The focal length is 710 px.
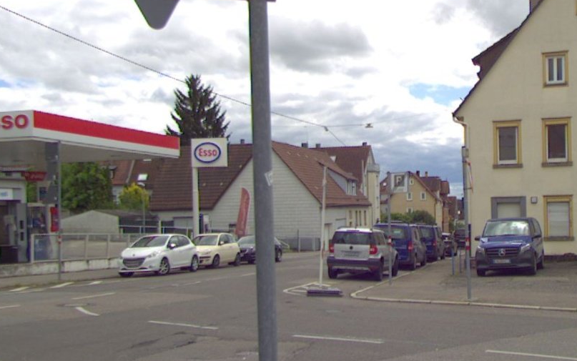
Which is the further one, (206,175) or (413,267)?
(206,175)

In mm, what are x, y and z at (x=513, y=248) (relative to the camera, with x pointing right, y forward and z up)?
(7107, 21837, -2063)

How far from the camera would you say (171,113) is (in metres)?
81.1

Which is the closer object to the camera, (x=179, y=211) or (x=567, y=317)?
(x=567, y=317)

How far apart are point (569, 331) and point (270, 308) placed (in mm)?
5657

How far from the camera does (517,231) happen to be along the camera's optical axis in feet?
73.4

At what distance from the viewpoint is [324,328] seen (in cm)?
1066

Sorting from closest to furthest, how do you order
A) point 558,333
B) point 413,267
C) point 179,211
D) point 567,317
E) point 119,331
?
point 558,333, point 119,331, point 567,317, point 413,267, point 179,211

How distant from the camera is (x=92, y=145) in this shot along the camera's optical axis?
3036 cm

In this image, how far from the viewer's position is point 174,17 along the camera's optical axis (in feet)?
8.82

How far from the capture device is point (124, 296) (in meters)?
15.7

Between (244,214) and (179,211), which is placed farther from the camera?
(179,211)

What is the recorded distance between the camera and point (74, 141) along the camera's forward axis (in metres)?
28.6

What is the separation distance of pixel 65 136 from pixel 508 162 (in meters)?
17.6

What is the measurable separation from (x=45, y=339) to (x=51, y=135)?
1833 cm

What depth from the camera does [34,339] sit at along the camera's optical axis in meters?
9.86

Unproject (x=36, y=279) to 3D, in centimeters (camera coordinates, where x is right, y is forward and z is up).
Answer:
(-755, 2197, -289)

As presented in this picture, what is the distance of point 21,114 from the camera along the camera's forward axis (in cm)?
2611

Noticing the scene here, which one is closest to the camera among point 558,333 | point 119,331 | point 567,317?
point 558,333

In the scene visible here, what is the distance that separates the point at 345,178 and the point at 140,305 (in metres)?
55.4

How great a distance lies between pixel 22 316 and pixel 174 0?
10803mm

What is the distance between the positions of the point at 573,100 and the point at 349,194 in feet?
131

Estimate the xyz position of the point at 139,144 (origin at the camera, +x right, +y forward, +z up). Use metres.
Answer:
(-6.67, 32.80, 1.51)
